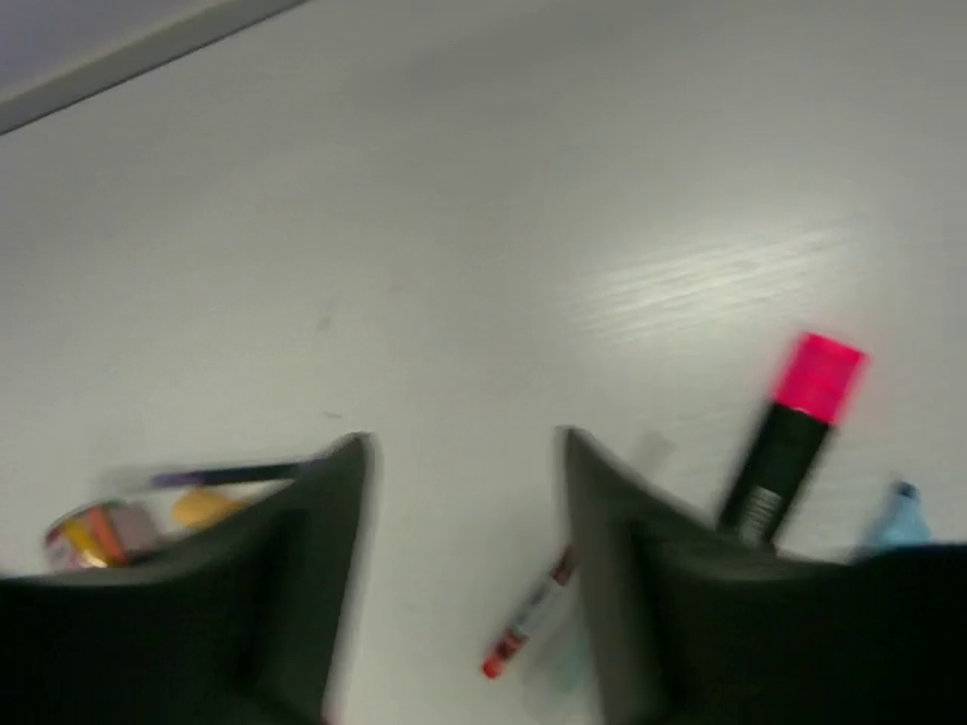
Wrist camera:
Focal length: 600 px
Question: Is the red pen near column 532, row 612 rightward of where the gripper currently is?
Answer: yes

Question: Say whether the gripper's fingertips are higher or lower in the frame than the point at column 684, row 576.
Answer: higher

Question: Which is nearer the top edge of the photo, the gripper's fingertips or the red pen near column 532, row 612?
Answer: the gripper's fingertips

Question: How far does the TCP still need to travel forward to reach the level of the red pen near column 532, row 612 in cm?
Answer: 0.9

